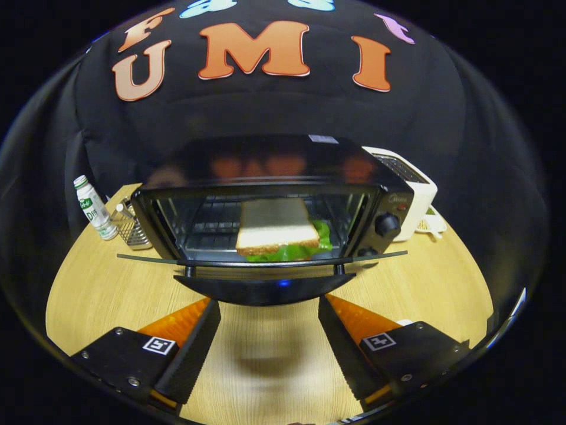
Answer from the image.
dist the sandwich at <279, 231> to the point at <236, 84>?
21.7 inches

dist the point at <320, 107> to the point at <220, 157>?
18.4 inches

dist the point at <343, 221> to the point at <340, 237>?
1.1 inches

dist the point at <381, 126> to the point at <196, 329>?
30.0 inches

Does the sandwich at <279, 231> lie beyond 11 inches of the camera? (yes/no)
no

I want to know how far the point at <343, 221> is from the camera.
10.2 inches

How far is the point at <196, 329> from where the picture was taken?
3.3 inches

